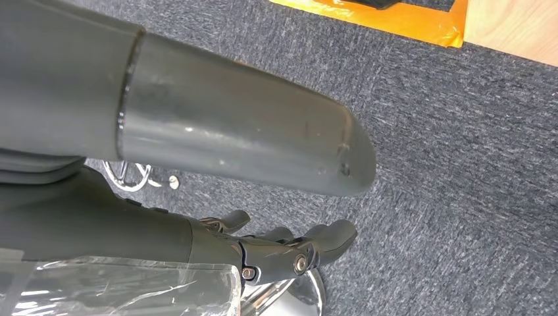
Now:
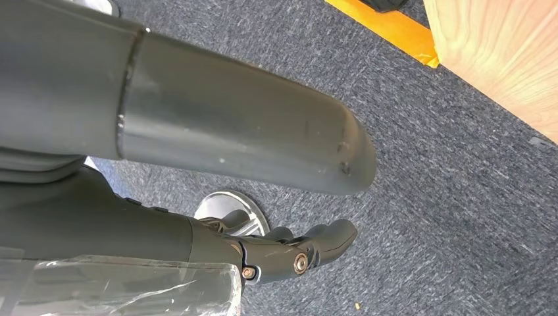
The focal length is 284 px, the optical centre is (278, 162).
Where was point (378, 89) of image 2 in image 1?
[402, 85]
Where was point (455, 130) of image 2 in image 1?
[505, 105]
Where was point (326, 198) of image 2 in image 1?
[373, 218]
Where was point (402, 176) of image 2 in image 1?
[457, 172]
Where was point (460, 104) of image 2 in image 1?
[502, 76]
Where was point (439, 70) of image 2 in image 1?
[465, 48]
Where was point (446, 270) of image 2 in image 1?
[549, 271]
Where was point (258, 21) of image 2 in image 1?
[254, 53]
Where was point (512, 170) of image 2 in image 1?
out of view
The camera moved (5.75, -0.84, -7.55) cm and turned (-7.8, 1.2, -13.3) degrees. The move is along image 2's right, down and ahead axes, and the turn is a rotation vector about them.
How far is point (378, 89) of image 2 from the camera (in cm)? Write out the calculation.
In image 1: (402, 85)
Lens distortion: small
With the camera's turn undone = (402, 85) rotated by (7.8, -1.2, 13.3) degrees = (419, 75)
Disparity in x = 419 - 378 = 41 px
Pixels from centre = 419 - 278 = 141 px
Depth = (focal length * move right - pixels from centre * move ahead) / disparity = (284 * 5.75 - 141 * (-7.55)) / 41 = (1633 - (-1064.55)) / 41 = 2697.55 / 41 = 65.8 cm
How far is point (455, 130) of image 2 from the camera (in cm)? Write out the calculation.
In image 1: (505, 105)
Lens distortion: small
With the camera's turn undone = (505, 105) rotated by (7.8, -1.2, 13.3) degrees = (512, 120)
Disparity in x = 512 - 455 = 57 px
Pixels from centre = 512 - 278 = 234 px
Depth = (focal length * move right - pixels from centre * move ahead) / disparity = (284 * 5.75 - 234 * (-7.55)) / 57 = (1633 - (-1766.7)) / 57 = 3399.7 / 57 = 59.6 cm
